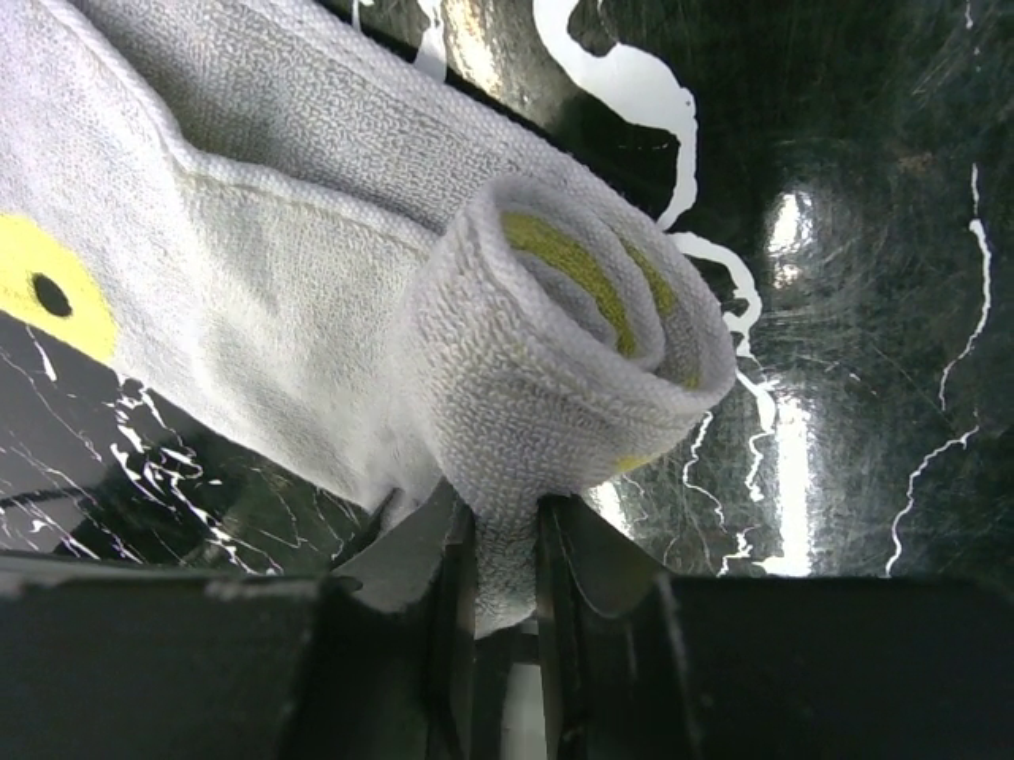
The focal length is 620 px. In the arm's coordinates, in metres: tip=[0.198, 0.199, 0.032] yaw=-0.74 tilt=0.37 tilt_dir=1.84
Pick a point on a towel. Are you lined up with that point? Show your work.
Towel: pixel (388, 292)
Going straight down, the gripper lands at: (532, 409)
Error right in the picture ≈ -0.036 m
Error up in the picture ≈ 0.031 m
Picture right, in the arm's axes = (cos(yaw), sin(yaw)) = (cos(-0.74), sin(-0.74)) = (0.738, -0.674)
Picture up, in the arm's axes = (-sin(yaw), cos(yaw)) = (0.674, 0.738)
Move = error right × picture right + error up × picture up = -0.036 × (0.738, -0.674) + 0.031 × (0.674, 0.738) = (-0.006, 0.047) m
Goal = tip + move = (0.198, 0.199) + (-0.006, 0.047) = (0.192, 0.246) m
Distance to move = √((-0.006)² + 0.047²) = 0.047 m
Lined up (within 0.02 m)? 0.047 ≥ 0.02, so no
